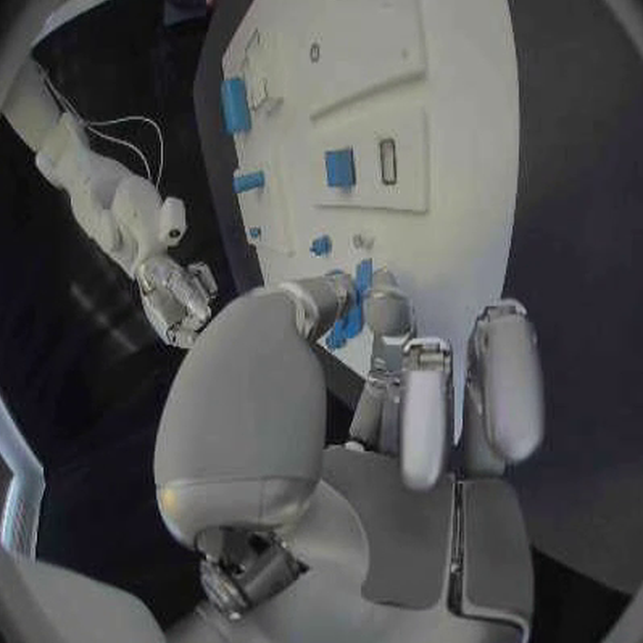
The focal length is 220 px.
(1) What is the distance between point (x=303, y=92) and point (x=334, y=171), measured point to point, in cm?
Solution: 8.1 cm.
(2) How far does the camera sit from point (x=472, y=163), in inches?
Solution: 3.4 in.
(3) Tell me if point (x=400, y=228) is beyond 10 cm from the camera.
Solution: Yes.
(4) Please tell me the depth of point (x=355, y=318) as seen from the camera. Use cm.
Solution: 20.4 cm.
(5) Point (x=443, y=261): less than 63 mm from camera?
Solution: No.
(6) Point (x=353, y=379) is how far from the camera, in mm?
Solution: 276 mm.
